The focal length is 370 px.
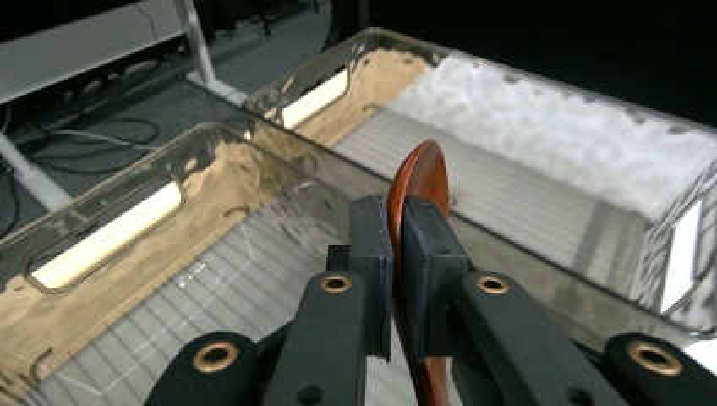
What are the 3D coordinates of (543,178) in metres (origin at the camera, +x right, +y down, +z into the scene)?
(0.150, -0.020, 0.296)

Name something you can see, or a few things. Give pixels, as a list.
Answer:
- thin reddish-brown wooden disc (420, 181)

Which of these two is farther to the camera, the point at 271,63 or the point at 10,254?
the point at 271,63

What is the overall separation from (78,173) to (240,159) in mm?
1369

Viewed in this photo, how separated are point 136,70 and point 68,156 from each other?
0.607 m

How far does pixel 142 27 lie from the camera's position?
137.2cm

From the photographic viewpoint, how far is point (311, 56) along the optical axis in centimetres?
184.4

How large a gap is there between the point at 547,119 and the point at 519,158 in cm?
4.1

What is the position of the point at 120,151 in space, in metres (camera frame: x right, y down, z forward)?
(-0.874, -0.191, 1.340)

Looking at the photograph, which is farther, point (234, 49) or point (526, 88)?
point (234, 49)

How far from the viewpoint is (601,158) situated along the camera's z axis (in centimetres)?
26.5

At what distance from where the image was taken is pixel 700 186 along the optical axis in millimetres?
210

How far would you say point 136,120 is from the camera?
4.798ft

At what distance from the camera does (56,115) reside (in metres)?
1.466

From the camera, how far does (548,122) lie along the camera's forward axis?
0.893ft

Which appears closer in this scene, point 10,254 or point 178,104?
point 10,254

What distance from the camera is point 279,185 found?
8.58 inches

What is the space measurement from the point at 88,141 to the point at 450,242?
167.3 centimetres
